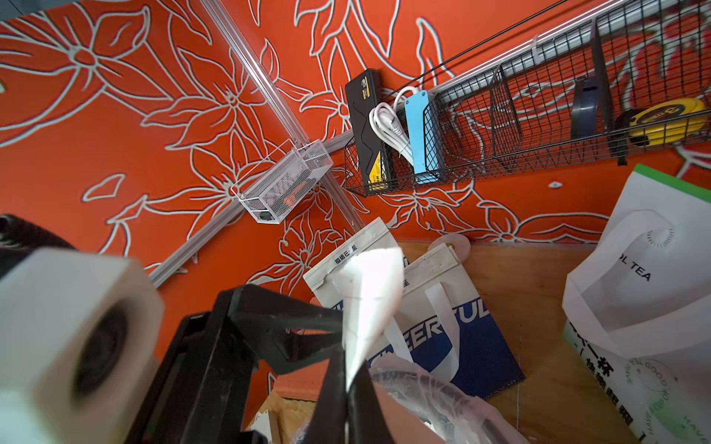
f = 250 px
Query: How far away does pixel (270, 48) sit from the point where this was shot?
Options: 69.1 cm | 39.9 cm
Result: 69.1 cm
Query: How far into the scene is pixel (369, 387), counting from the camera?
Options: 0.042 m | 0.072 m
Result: 0.072 m
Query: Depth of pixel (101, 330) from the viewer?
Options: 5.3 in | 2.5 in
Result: 2.5 in
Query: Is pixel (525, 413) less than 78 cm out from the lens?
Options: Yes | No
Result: Yes
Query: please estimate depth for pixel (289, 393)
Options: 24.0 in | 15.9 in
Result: 24.0 in
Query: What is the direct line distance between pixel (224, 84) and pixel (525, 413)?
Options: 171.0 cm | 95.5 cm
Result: 95.5 cm
